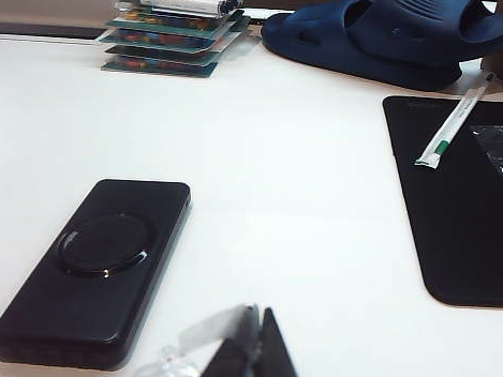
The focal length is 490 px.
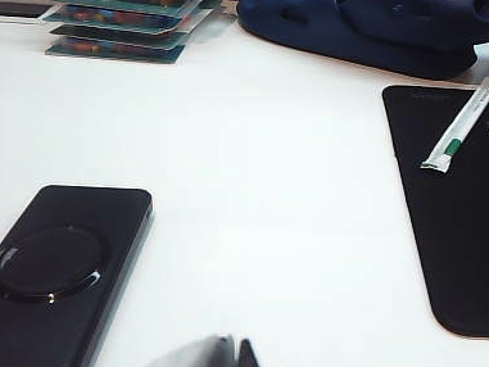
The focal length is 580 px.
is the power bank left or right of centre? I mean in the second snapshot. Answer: left
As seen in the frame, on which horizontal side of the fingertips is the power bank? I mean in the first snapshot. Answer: left
